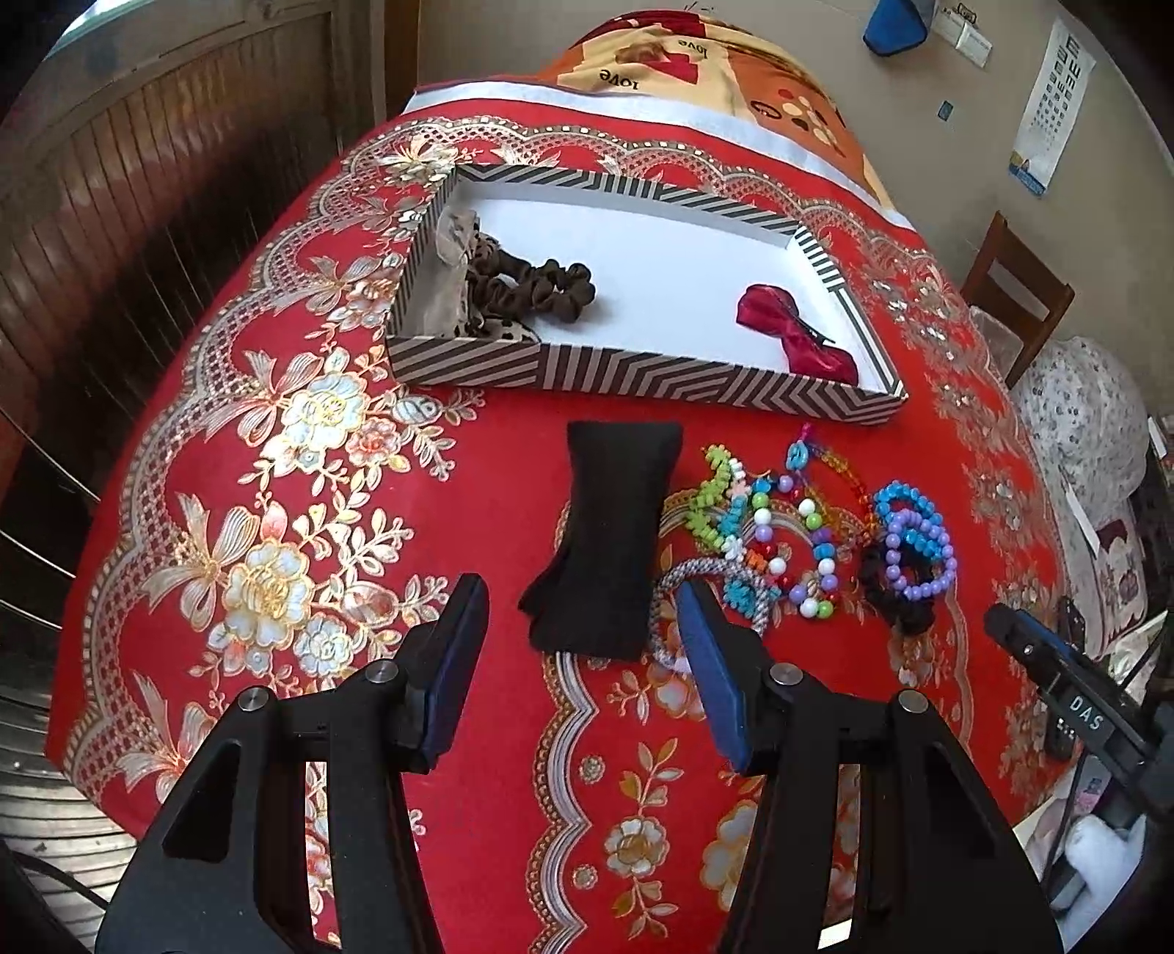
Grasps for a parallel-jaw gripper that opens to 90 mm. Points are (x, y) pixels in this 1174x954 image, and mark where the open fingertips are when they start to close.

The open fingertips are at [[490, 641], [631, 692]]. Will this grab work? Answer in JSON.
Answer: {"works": false, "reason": "slips"}

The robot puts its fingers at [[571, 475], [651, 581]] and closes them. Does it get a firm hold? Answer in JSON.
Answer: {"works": false, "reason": "too_narrow"}

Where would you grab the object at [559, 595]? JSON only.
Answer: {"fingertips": [[538, 525], [674, 558]]}

